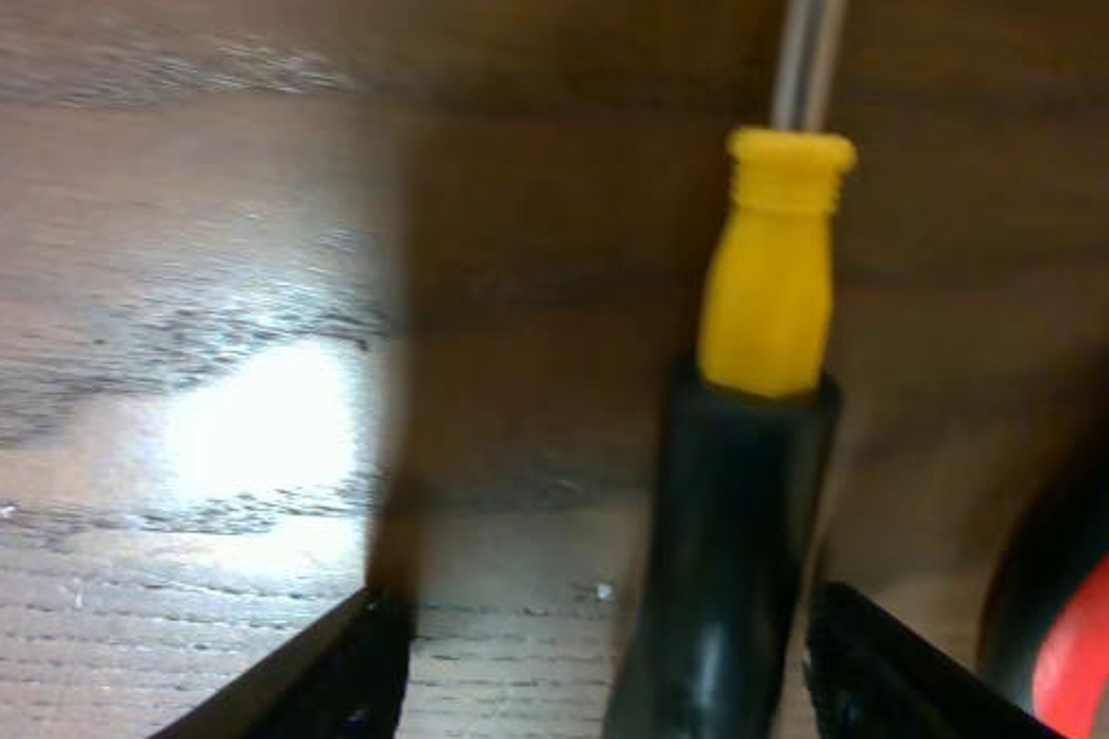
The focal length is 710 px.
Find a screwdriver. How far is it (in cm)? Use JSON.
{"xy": [755, 393], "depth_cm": 6.9}
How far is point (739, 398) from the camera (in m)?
0.069
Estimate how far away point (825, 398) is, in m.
0.071
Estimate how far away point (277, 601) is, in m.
0.094
